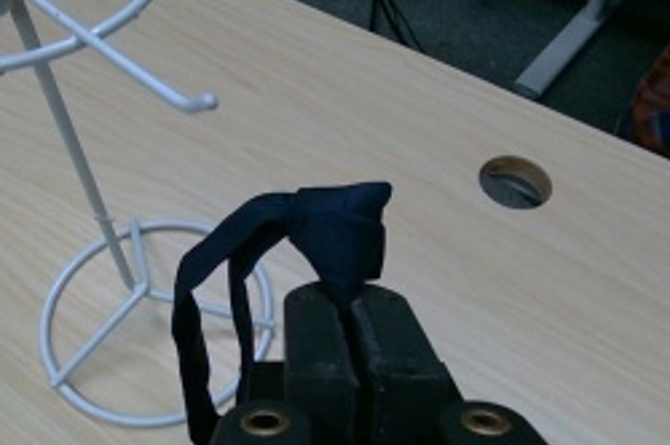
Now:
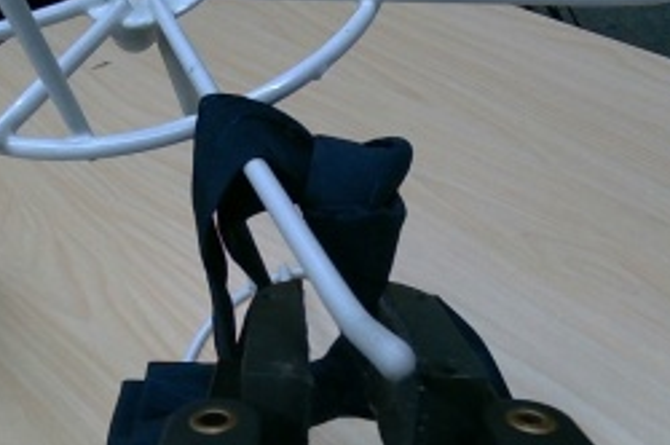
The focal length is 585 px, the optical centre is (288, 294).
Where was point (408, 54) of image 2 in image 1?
[243, 50]
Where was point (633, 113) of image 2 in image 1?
[415, 103]
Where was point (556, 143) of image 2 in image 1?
[356, 124]
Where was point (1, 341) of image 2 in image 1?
out of view
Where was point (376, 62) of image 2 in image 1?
[215, 56]
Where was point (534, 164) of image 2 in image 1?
[339, 141]
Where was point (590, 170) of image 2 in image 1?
[381, 145]
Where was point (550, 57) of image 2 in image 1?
[355, 58]
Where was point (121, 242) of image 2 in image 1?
out of view
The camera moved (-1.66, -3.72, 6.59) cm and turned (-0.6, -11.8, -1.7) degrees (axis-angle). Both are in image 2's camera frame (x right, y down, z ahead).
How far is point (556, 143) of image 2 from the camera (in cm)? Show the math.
Match in image 1: (356, 124)
Lens distortion: small
Corrected for the turn = (356, 124) rotated by (0.6, 11.8, 1.7) degrees = (489, 113)
Disparity in x = 489 - 556 = -67 px
Pixels from centre = 489 - 288 = 201 px
Depth = (focal length * move right - pixels from centre * move ahead) / disparity = (585 * (-1.66) - 201 * 6.59) / (-67) = (-971.1 - 1324.59) / (-67) = -2295.69 / (-67) = 34.3 cm
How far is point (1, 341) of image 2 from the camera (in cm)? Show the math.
Match in image 1: out of view, so can't triangulate
Depth by eye ~ 33.2 cm
